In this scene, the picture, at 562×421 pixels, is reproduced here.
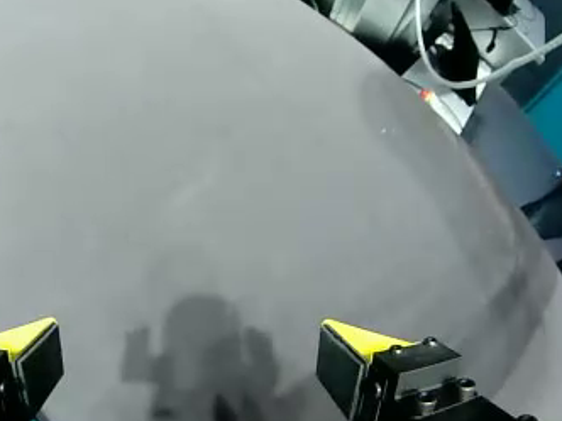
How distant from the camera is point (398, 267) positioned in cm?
37.9

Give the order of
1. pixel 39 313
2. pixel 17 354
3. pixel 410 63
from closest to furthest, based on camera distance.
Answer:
pixel 17 354, pixel 39 313, pixel 410 63

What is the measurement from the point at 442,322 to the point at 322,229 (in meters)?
0.18

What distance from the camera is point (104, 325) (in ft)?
0.91

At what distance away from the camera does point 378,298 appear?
360 millimetres

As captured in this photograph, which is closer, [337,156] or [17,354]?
[17,354]

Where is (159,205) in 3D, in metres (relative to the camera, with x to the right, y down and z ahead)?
(-0.117, -0.005, 0.333)

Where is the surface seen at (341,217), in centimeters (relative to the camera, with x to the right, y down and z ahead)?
(6.5, 0.7, 38.3)

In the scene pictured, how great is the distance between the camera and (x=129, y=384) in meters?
0.27

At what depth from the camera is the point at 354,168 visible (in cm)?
41.2

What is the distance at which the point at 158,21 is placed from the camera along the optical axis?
16.86 inches

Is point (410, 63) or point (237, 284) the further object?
point (410, 63)

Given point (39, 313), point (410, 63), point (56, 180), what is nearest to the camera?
point (39, 313)

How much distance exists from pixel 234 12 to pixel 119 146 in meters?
0.28

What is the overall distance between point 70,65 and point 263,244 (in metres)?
0.33

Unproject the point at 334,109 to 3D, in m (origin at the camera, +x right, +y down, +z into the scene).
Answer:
(0.070, -0.126, 0.438)

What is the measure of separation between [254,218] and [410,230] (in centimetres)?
18.6

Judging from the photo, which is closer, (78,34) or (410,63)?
(78,34)

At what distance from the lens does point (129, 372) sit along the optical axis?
0.884ft

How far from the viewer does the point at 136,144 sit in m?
0.35

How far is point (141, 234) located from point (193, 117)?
0.479 feet

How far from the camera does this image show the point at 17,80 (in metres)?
0.34

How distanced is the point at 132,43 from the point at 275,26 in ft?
0.68
